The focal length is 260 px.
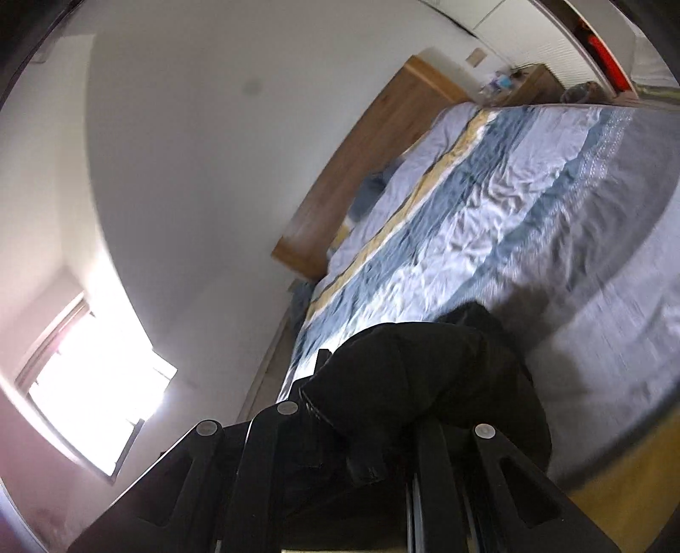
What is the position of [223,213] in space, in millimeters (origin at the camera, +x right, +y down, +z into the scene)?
(-1045, -651, 2012)

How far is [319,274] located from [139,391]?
1.614m

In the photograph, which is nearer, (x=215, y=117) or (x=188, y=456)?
(x=188, y=456)

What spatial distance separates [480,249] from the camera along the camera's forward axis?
50.5cm

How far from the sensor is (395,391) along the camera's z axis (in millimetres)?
86

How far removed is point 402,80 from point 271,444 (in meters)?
1.858

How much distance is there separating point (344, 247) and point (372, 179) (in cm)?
49.5

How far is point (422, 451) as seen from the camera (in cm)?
6.4

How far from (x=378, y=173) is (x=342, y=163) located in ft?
0.830

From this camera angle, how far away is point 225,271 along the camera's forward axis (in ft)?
7.329

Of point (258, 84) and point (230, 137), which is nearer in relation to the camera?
point (258, 84)

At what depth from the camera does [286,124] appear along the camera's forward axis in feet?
5.145

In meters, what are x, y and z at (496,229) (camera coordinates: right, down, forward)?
(0.321, -0.128, 0.482)

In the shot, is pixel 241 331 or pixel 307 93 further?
pixel 241 331

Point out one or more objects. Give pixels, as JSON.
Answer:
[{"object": "bright window", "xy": [85, 383]}]

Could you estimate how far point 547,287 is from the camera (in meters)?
0.295

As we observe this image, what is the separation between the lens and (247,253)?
2.189 m

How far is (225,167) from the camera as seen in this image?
5.891ft
